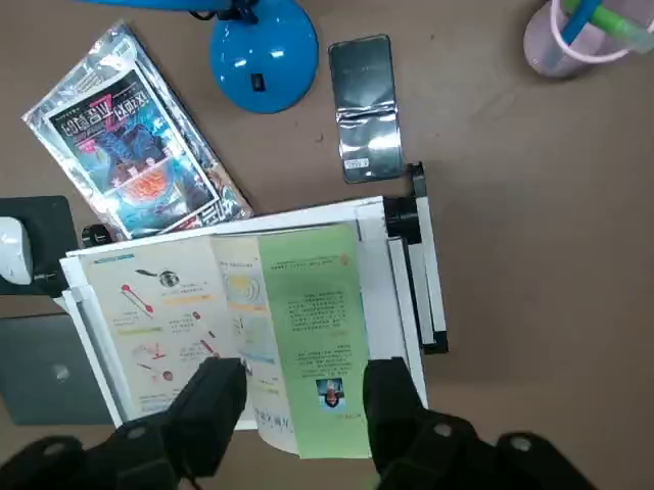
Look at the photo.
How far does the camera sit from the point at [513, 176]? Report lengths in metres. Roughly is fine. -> 0.48 metres
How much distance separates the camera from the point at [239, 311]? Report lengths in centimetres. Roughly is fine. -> 41 centimetres
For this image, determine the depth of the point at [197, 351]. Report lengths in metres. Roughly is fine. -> 0.47 metres
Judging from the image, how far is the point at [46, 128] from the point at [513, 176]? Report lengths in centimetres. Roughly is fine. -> 64 centimetres
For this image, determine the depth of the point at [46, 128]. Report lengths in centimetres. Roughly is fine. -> 56 centimetres
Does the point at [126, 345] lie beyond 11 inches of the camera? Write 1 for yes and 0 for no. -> 1
